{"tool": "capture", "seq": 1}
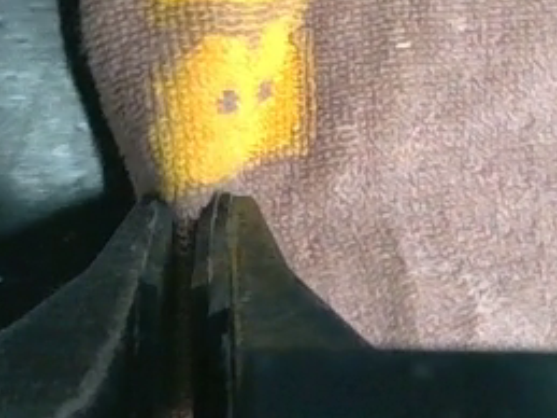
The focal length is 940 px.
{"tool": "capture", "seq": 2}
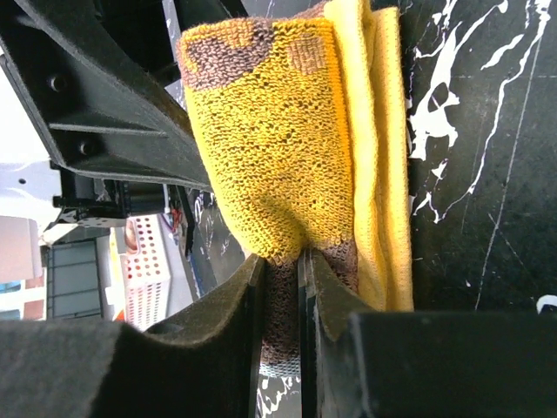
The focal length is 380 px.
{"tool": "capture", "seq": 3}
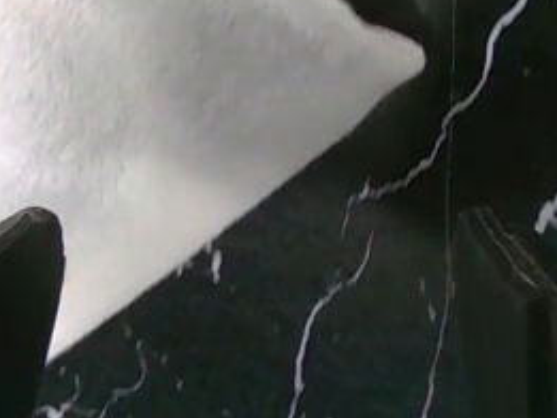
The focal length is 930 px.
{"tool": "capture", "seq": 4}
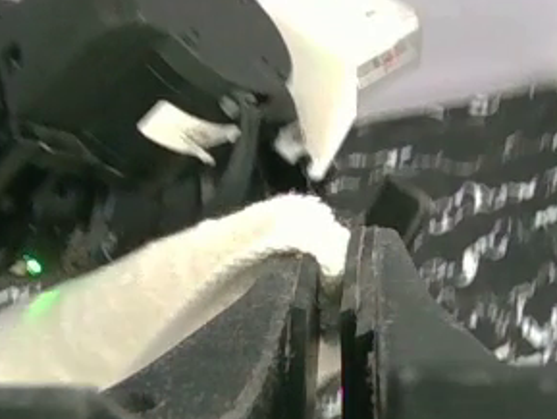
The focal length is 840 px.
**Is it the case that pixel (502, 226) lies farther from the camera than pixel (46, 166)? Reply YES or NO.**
YES.

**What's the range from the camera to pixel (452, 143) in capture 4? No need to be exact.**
~0.82 metres.

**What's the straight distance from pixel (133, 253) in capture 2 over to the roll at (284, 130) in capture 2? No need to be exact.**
~0.64 metres.

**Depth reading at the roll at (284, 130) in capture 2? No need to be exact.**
~0.12 metres.

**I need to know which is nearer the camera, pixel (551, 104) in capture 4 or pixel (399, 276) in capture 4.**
Pixel (399, 276) in capture 4.

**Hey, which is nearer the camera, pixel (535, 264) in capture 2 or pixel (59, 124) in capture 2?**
Pixel (535, 264) in capture 2.

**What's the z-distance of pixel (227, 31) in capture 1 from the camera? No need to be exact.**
~0.15 metres.

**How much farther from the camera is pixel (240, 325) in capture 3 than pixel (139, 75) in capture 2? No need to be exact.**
0.07 metres.

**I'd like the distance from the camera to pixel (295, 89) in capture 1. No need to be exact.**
~0.16 metres.

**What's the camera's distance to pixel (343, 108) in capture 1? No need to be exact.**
~0.16 metres.

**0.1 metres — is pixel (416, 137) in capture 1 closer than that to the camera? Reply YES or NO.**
NO.

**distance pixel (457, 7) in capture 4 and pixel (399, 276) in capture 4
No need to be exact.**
~0.69 metres.

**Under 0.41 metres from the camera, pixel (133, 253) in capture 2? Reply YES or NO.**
NO.

